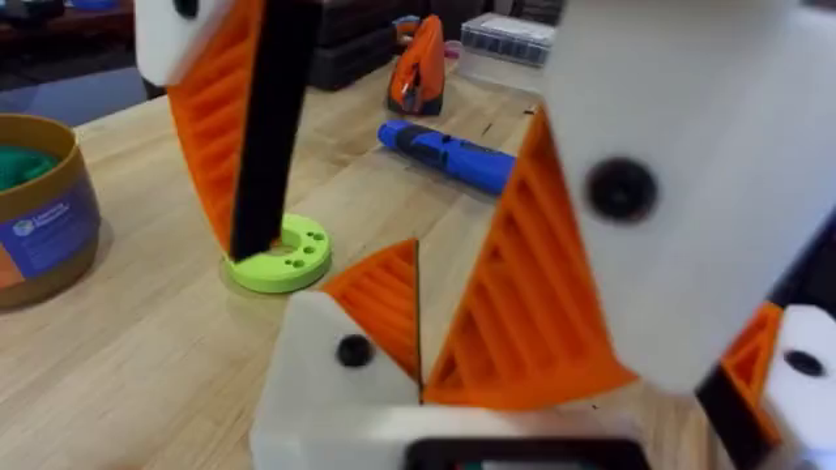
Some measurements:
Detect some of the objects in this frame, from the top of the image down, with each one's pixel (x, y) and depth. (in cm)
1. clear plastic case: [493, 34], 79.4 cm
2. black case: [332, 69], 70.8 cm
3. orange and black tool: [417, 84], 65.6 cm
4. brown plastic cup: [50, 222], 33.2 cm
5. green object: [302, 259], 39.5 cm

